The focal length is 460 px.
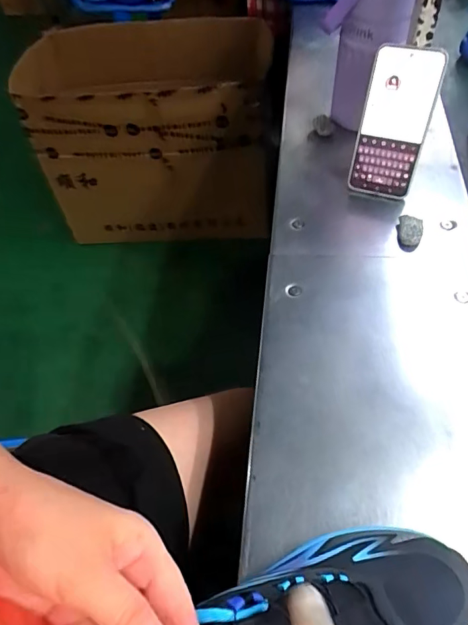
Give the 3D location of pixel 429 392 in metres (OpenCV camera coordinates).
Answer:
(0.180, 0.074, 0.425)

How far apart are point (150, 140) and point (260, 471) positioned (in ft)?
3.54

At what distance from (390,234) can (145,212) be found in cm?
107.3

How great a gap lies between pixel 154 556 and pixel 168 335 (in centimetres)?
145.0

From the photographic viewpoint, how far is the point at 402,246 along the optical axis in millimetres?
530

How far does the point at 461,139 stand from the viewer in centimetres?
68.7

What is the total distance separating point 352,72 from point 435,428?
46.0 cm

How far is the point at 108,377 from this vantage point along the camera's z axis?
140.9cm

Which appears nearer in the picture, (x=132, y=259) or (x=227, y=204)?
(x=227, y=204)

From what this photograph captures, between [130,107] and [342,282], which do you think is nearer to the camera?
[342,282]

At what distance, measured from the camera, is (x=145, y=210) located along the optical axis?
1474mm

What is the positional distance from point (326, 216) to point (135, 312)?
1.20m

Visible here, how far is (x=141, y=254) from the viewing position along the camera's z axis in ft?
5.31

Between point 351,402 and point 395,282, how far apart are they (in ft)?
0.51

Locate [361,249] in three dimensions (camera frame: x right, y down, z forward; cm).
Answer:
(14.8, -7.4, 53.5)

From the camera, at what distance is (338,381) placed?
17.18 inches

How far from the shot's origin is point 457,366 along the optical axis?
0.44 meters

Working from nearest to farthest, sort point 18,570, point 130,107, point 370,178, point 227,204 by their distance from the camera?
point 18,570 < point 370,178 < point 130,107 < point 227,204

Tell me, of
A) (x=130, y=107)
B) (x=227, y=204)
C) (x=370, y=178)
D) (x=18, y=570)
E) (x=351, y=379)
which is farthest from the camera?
(x=227, y=204)

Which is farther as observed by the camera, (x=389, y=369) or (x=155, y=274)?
(x=155, y=274)

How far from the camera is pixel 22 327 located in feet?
4.78

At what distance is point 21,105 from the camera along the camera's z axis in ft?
4.15

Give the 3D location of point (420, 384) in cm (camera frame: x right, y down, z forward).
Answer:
(17.4, 6.7, 42.9)
